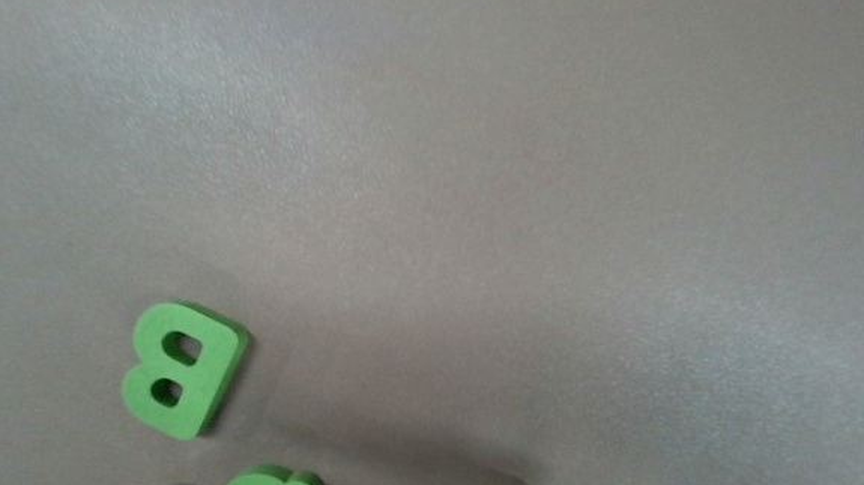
Operator: Width of the green letter seen at (175,391) please.
Robot: 2.4 cm
